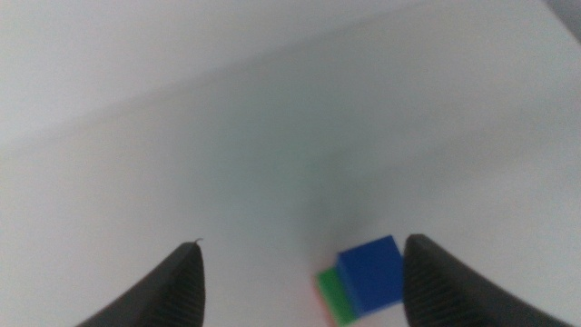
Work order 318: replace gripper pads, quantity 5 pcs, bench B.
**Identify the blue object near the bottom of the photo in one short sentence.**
It is a small blue block, shaped like a cube.

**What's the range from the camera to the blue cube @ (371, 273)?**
Approximately 332 millimetres.

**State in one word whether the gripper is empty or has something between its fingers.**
Unclear

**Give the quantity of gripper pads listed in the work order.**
5 pcs

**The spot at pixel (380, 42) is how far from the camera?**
Approximately 598 millimetres.

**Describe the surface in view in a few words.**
A plain, pale grey surface

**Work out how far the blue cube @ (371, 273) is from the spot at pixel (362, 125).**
Approximately 257 millimetres.

